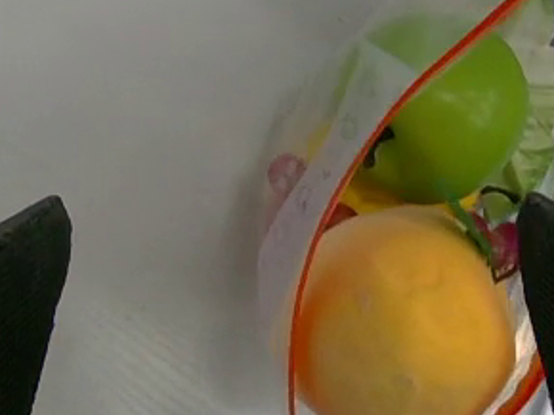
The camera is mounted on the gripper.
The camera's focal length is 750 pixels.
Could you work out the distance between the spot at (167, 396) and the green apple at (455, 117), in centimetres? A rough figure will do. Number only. 19
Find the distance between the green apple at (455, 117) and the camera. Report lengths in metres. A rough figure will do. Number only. 0.29
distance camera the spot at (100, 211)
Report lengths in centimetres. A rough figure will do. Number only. 38
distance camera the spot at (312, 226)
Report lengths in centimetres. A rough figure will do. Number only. 24
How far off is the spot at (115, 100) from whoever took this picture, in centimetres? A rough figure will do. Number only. 39
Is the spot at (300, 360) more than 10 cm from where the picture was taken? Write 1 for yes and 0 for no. 1
